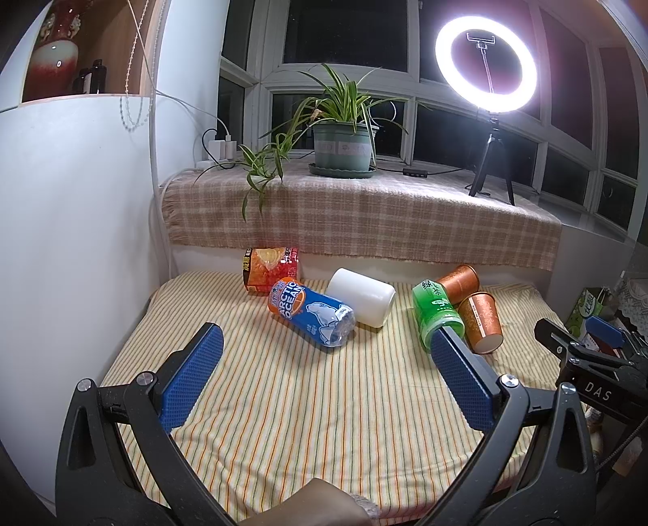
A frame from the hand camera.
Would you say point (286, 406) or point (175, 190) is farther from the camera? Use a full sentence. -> Depth comparison of point (286, 406) and point (175, 190): the farther is point (175, 190).
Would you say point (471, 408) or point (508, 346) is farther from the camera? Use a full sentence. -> Depth comparison of point (471, 408) and point (508, 346): the farther is point (508, 346).
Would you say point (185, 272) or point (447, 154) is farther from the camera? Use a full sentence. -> Depth comparison of point (185, 272) and point (447, 154): the farther is point (447, 154).
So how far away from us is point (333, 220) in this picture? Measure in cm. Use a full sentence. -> The range from the camera to point (333, 220) is 45.6cm.
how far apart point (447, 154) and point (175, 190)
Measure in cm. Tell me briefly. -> Straight-line distance, point (447, 154) to point (175, 190): 122.9cm.
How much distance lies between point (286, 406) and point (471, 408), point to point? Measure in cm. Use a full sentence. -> The distance from point (286, 406) to point (471, 408) is 25.1cm.
